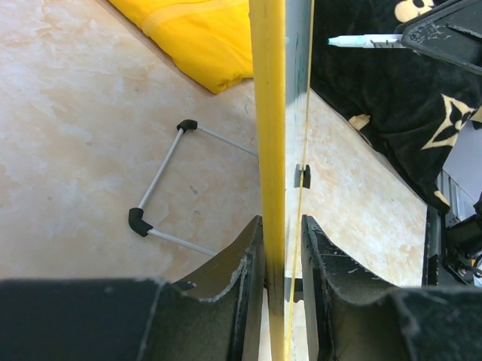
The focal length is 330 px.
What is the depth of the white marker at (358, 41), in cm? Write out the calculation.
Physical size ~ 5.7 cm
Opposite edges: (327, 41), (400, 41)
Size in the image = 400 - 327 = 73 px
Distance from the camera = focal length * physical size / size in the image = 330 * 5.7 / 73 = 25.8 cm
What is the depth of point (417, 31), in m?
0.25
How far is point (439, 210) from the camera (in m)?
0.67
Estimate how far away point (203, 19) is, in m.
0.45
